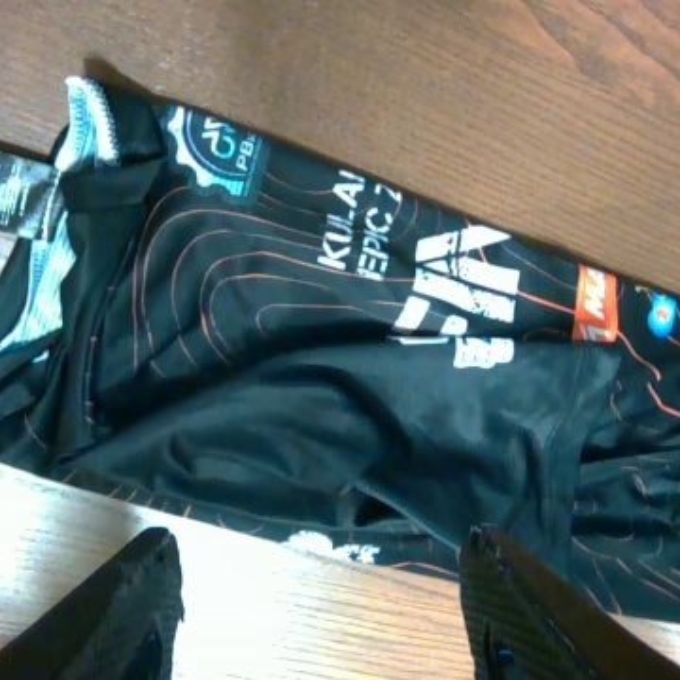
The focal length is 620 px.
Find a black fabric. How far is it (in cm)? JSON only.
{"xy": [344, 378], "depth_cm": 27.6}
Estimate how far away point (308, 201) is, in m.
0.259
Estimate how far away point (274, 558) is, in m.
0.320
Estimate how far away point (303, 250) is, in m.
0.264
